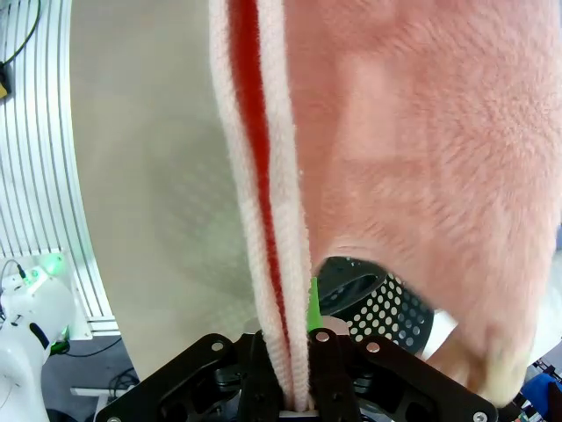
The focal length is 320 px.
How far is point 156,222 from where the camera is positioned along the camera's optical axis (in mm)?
487

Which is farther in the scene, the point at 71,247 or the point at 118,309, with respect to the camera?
the point at 71,247

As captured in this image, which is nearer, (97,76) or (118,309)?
(97,76)

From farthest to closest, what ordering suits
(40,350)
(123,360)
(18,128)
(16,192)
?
1. (123,360)
2. (16,192)
3. (18,128)
4. (40,350)

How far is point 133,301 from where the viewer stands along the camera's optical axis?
20.30 inches

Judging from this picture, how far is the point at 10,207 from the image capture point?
525mm

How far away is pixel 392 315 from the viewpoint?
20.40 inches

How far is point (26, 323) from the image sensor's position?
434 mm

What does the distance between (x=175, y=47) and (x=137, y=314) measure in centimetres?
46.4

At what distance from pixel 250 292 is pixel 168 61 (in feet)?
1.364

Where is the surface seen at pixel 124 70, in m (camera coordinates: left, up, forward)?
(0.242, 0.219, 0.403)

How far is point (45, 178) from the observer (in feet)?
1.765

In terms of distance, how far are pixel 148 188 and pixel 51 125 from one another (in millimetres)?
304

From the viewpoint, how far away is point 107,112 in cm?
41.6

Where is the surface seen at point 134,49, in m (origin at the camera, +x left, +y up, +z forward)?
(0.226, 0.250, 0.397)

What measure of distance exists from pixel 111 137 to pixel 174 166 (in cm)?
11.3

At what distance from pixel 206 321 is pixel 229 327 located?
1.82 inches

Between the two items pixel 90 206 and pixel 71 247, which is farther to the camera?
pixel 71 247

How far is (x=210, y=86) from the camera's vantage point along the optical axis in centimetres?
44.4

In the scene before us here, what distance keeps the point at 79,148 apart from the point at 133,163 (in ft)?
0.322

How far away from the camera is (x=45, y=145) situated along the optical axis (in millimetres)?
515

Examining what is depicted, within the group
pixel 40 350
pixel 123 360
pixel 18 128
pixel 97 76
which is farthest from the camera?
pixel 123 360

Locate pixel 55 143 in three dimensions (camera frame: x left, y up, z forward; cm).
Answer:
(46.9, 14.7, 52.1)
